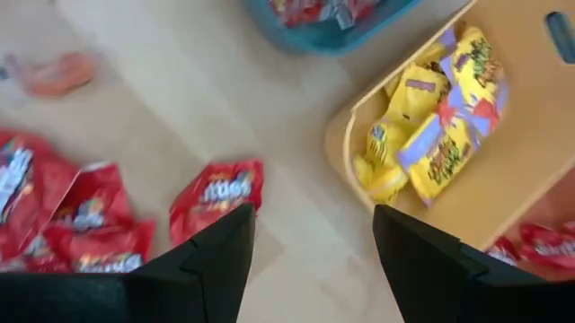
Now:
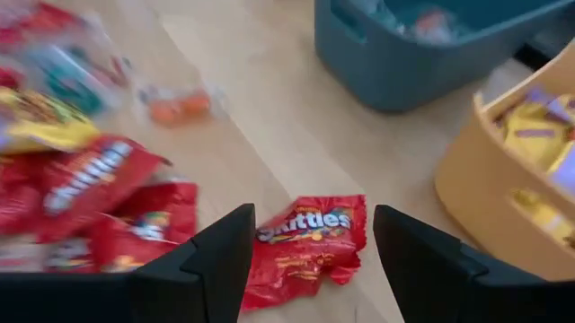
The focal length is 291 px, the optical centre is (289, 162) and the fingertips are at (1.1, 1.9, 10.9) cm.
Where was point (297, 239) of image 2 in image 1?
[210, 209]
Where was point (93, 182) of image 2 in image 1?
[16, 194]
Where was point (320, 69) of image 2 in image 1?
out of view
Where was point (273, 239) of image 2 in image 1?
[192, 209]
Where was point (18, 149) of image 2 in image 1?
out of view
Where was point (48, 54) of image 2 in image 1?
out of view
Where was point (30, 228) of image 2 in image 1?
out of view
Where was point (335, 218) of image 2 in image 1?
[239, 186]
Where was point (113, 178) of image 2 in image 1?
[32, 186]
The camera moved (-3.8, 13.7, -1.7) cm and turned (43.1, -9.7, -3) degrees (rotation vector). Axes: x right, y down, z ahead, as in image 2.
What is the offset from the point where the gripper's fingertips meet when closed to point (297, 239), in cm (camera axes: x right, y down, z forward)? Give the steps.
Same point in image 1: (210, 209)
Lens distortion: small
Without the rotation = (210, 209) rotated by (-43.1, 9.7, 3) degrees = (222, 520)
Disparity in y = 520 - 239 = 281 px
Pixels from centre = 520 - 162 = 358 px
Depth = (focal length * move down - pixels from centre * move ahead) / disparity = (291 * 13.7 - 358 * (-1.7)) / 281 = (3986.7 - (-608.6)) / 281 = 4595.3 / 281 = 16.4 cm
Right of the camera = (x - centre x) * depth / focal length = (297 - 289) * 16.4 / 291 = 0.5 cm
Down from the camera = (y - centre y) * depth / focal length = (239 - 162) * 16.4 / 291 = 4.3 cm
From the fingertips = (right, down, depth) - fingertips = (0.5, 4.3, 16.4) - (1.1, 1.9, 10.9) = (-0.6, 2.4, 5.5) cm
Between the fingers? no
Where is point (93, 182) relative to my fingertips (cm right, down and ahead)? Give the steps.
Same point in image 1: (16, 194)
Lens distortion: small
Without the rotation = (16, 194) rotated by (-43.1, 9.7, 3) degrees = (-1, 443)
Disparity in y = 443 - 182 = 261 px
Pixels from centre = 443 - 162 = 281 px
Depth = (focal length * move down - pixels from centre * move ahead) / disparity = (291 * 13.7 - 281 * (-1.7)) / 261 = (3986.7 - (-477.7)) / 261 = 4464.4 / 261 = 17.1 cm
Right of the camera = (x - centre x) * depth / focal length = (93 - 289) * 17.1 / 291 = -11.5 cm
Down from the camera = (y - centre y) * depth / focal length = (182 - 162) * 17.1 / 291 = 1.2 cm
From the fingertips = (right, down, depth) - fingertips = (-11.5, 1.2, 17.1) - (1.1, 1.9, 10.9) = (-12.6, -0.7, 6.2) cm
Between the fingers? no
